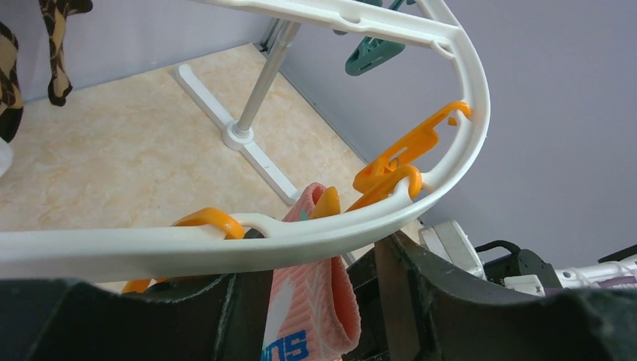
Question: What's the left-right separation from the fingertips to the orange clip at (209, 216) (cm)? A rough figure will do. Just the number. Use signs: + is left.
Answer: 4

